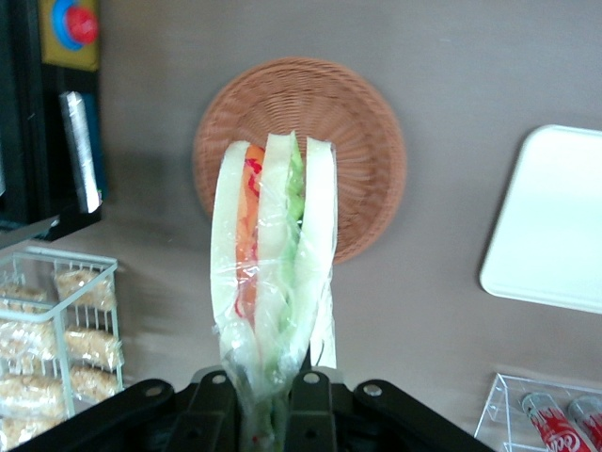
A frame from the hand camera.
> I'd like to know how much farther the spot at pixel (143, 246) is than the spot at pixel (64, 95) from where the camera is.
The spot at pixel (143, 246) is 161 mm farther back.
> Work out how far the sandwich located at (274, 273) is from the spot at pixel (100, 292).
The distance is about 655 mm.
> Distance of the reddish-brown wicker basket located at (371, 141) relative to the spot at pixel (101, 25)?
It comes to 425 mm.
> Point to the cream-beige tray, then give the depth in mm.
(555, 227), 544 mm
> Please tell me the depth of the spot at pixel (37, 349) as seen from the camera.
It's 604 mm away.
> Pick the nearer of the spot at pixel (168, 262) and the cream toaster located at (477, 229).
The camera can't see the cream toaster from here.
